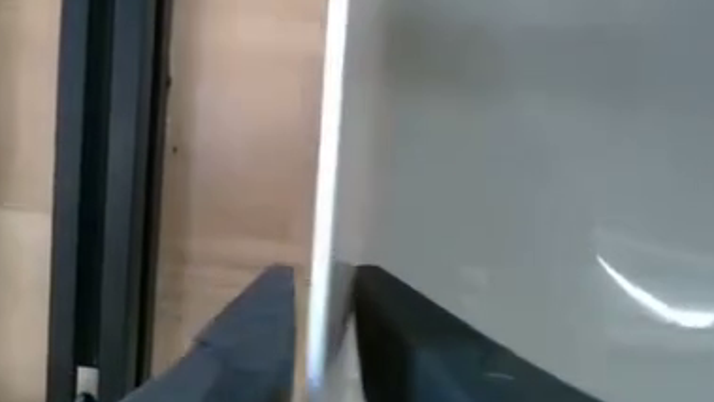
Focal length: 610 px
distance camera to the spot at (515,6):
14.3cm
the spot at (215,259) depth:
15.7cm
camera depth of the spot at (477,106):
14.5cm
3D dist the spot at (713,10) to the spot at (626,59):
2.1cm
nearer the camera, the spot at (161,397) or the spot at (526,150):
the spot at (161,397)
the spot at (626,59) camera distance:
14.4cm
